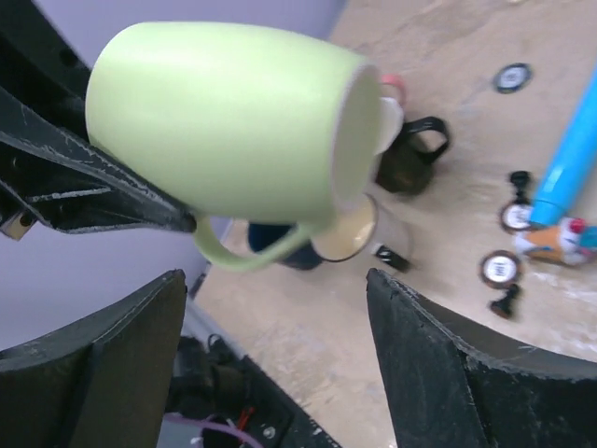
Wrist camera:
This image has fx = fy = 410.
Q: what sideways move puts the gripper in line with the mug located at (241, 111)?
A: Left: 1.0 centimeters
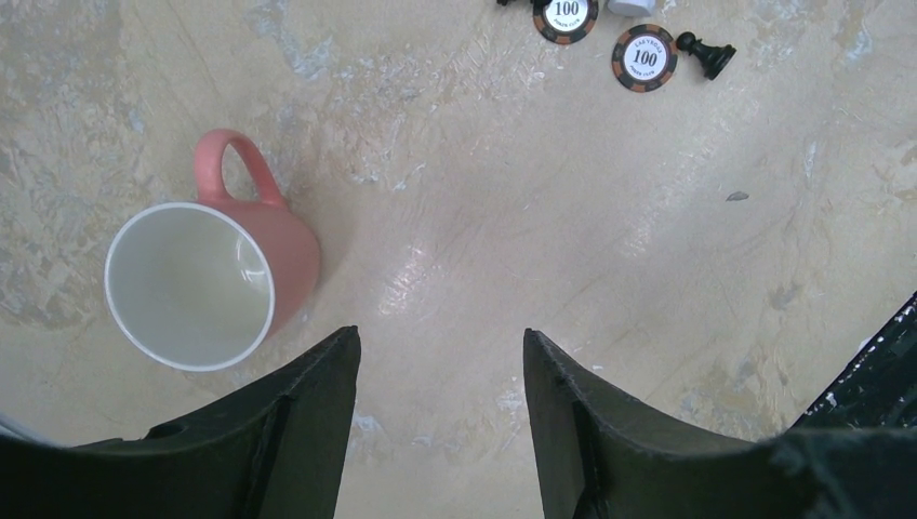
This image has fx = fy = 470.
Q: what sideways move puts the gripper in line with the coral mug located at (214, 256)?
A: Left: 15.5 centimeters
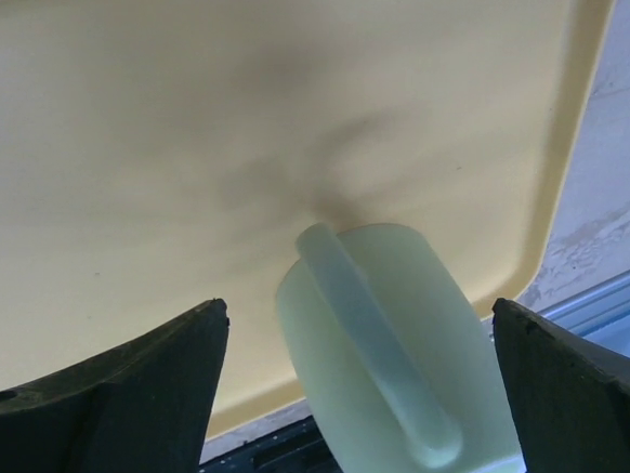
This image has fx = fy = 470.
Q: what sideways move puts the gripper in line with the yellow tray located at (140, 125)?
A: Left: 6.2 centimeters
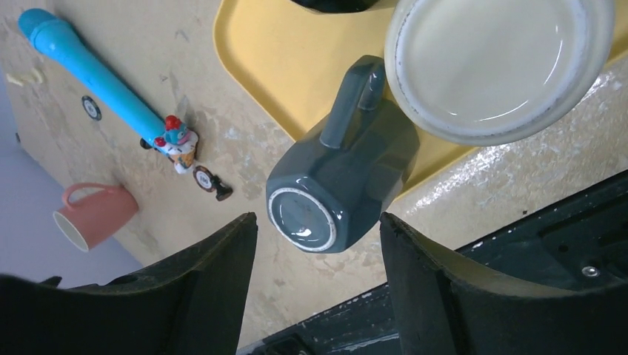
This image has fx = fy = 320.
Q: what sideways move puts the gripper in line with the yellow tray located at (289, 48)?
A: Left: 2.3 centimeters
